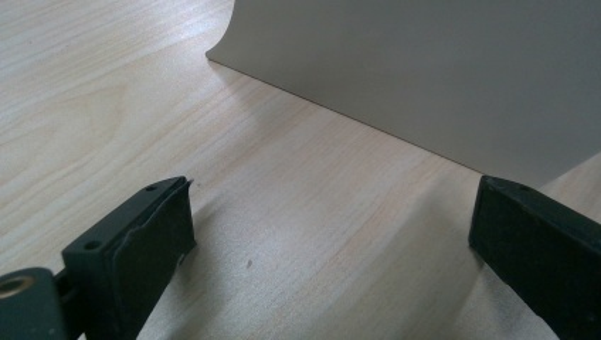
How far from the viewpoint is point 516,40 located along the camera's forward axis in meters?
0.073

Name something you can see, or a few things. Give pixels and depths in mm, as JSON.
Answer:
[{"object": "grey panel", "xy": [425, 71], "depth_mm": 91}]

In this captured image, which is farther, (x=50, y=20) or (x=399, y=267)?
(x=50, y=20)

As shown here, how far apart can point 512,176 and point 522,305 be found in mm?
40

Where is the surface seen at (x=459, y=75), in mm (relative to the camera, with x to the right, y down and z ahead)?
(45, -27, 87)

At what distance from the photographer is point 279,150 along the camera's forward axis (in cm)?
11.6

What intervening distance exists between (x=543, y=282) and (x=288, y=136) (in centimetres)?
8.7

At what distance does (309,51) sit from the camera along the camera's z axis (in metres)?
0.106

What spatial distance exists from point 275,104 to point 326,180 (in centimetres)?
4.0

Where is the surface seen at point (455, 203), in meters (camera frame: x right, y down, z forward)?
(0.054, 0.012, 0.107)

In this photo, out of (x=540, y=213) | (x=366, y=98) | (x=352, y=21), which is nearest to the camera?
(x=540, y=213)

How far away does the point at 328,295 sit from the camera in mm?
93

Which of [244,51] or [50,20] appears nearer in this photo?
[244,51]

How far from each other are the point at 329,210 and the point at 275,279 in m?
0.029

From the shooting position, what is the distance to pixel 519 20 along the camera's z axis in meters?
0.070

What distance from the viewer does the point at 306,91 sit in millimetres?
123

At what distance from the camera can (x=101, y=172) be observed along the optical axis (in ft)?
0.365

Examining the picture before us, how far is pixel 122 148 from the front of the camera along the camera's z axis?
116 millimetres
